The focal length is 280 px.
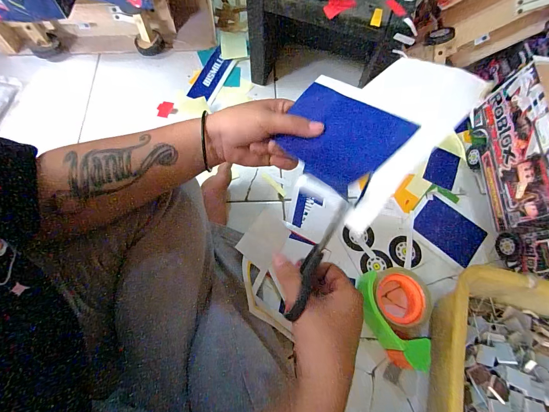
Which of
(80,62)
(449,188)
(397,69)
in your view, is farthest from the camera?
(80,62)

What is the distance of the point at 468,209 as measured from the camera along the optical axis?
55.4cm

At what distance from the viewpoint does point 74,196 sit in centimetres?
27.3

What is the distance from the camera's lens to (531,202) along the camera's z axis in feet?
1.43

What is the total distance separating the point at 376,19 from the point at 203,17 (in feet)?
1.48

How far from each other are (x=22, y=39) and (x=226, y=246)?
698mm

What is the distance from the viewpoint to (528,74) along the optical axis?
0.45 m

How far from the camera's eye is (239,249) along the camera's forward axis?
1.506 feet

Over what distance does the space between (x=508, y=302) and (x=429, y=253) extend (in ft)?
0.42

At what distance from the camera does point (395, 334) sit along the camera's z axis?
0.41 metres

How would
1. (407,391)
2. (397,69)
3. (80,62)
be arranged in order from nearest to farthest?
(397,69) → (407,391) → (80,62)

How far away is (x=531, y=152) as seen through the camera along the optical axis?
17.19 inches

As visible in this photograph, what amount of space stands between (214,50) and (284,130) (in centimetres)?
52.0

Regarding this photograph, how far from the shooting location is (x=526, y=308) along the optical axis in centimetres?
43.3

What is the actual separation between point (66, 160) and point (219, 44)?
1.752ft

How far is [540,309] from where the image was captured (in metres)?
0.42

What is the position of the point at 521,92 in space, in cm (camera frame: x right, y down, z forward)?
(39.9, -18.3, 45.7)

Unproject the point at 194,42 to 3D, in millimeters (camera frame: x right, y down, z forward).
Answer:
(-190, -387, 673)

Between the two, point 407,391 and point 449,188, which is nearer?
point 407,391

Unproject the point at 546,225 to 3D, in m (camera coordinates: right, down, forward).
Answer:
(0.414, 0.030, 0.432)

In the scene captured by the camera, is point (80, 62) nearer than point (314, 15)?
No

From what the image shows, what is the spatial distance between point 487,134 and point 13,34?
1027mm

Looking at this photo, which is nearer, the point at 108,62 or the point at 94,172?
the point at 94,172
